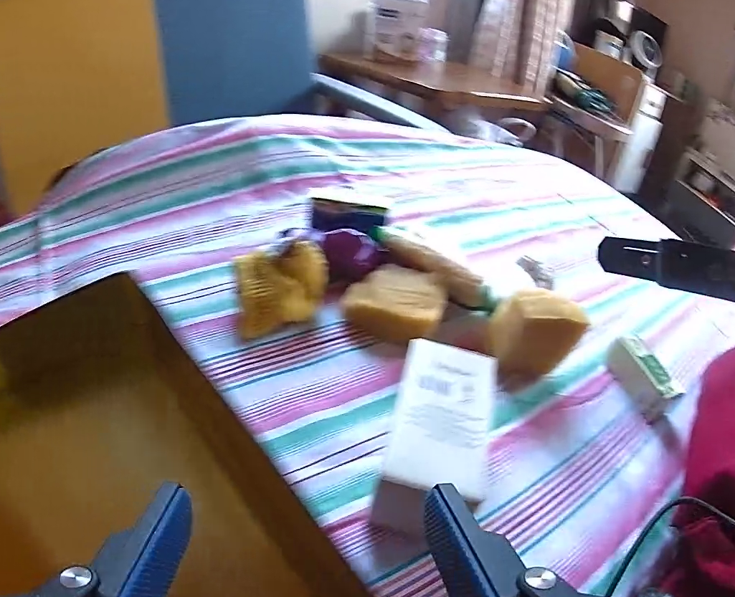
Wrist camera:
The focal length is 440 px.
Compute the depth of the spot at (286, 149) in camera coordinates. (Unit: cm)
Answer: About 50.2 centimeters from the camera.
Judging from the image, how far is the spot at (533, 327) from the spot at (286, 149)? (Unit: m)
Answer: They're about 0.360 meters apart.
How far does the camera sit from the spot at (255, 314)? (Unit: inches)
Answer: I'd estimate 11.7 inches.
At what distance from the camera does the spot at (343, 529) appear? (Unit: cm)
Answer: About 20.8 centimeters.
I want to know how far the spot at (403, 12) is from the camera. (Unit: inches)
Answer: It's 43.3 inches away.
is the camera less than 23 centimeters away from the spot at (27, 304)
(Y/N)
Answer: N
